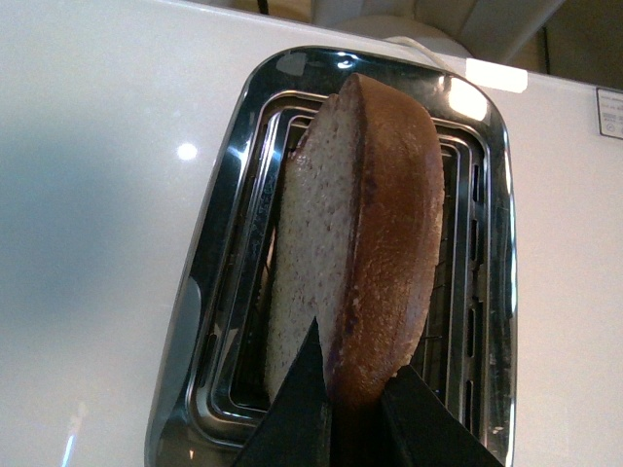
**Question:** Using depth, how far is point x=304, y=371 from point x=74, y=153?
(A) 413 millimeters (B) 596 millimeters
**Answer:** (A)

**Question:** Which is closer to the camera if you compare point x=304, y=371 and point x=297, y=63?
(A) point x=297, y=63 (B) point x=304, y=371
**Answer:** (B)

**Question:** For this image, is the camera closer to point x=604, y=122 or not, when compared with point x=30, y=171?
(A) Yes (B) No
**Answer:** (B)

